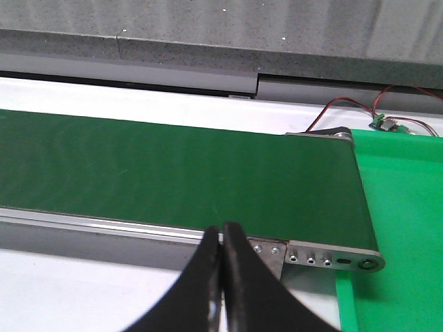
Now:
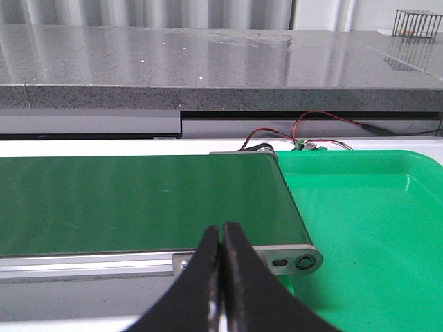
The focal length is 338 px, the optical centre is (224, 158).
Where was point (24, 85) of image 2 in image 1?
[116, 37]
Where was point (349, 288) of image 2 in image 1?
[405, 284]
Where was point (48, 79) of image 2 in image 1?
[137, 31]
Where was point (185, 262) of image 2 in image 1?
[257, 247]
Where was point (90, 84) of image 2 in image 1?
[175, 40]
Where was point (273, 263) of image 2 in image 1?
[337, 260]
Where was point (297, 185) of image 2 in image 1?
[369, 167]
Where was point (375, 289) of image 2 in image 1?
[430, 289]
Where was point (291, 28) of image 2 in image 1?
out of view
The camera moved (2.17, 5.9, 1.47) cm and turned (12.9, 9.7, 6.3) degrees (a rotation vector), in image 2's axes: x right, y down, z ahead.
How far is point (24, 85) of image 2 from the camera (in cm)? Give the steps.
In image 1: (116, 37)
Lens distortion: small
Corrected for the turn = (116, 37) rotated by (-12.9, -9.7, -6.3) degrees = (47, 128)
Disparity in y = 128 - 85 = 43 px
Pixels from centre = 128 - 158 = -30 px
Depth = (focal length × move down - pixels from centre × move ahead) / disparity = (338 × 5.9 - (-30) × 1.47) / 43 = (1994.2 - (-44.1)) / 43 = 2038.3 / 43 = 47.4 cm
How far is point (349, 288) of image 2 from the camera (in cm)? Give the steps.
In image 1: (405, 284)
Lens distortion: small
Corrected for the turn = (405, 284) rotated by (-12.9, -9.7, -6.3) degrees = (368, 346)
Disparity in y = 346 - 288 = 58 px
Pixels from centre = 346 - 158 = 188 px
Depth = (focal length × move down - pixels from centre × move ahead) / disparity = (338 × 5.9 - 188 × 1.47) / 58 = (1994.2 - 276.36) / 58 = 1717.84 / 58 = 29.6 cm
